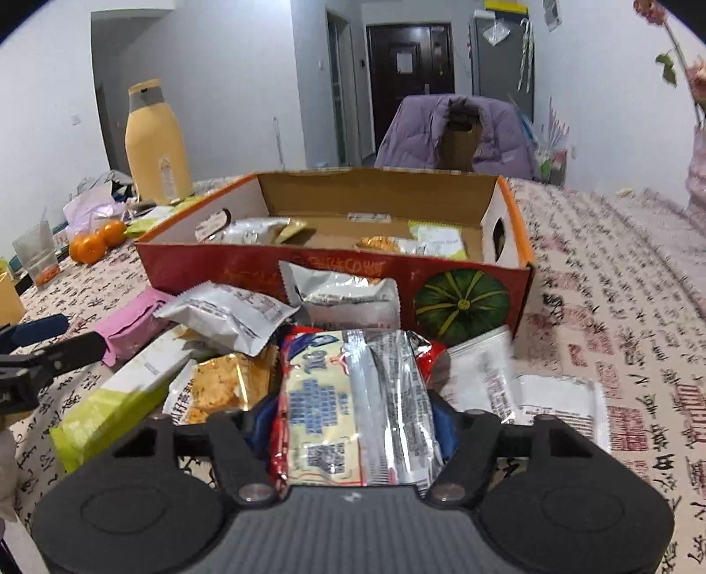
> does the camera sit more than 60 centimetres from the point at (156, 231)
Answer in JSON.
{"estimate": false}
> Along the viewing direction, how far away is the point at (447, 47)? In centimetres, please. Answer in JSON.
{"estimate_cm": 312.3}
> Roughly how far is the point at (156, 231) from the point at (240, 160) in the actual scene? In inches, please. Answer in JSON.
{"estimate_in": 116.3}
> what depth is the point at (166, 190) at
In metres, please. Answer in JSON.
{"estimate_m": 0.593}
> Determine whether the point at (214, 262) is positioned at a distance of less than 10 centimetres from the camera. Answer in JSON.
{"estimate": false}
